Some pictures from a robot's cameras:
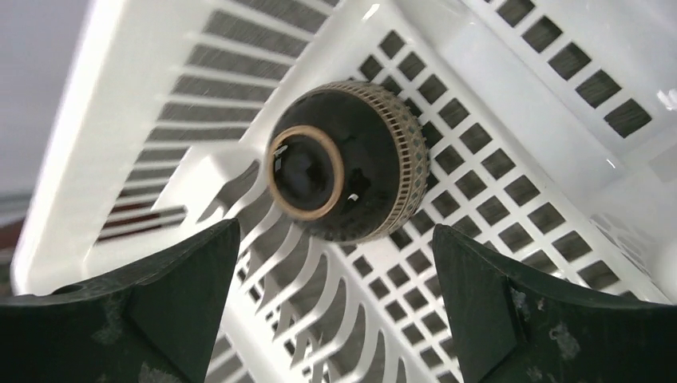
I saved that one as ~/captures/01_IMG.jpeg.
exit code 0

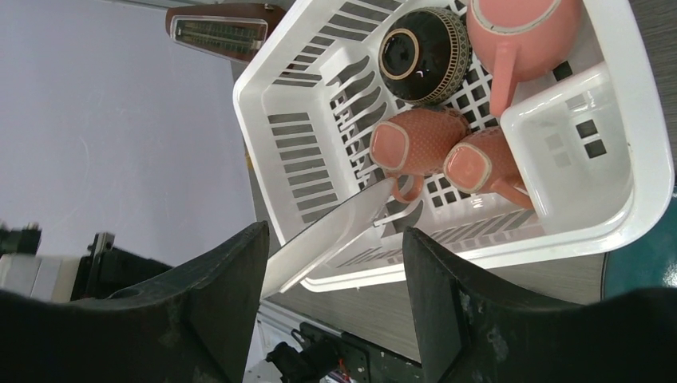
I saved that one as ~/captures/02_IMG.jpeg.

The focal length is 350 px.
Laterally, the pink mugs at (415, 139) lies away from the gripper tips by 3.0 inches right.
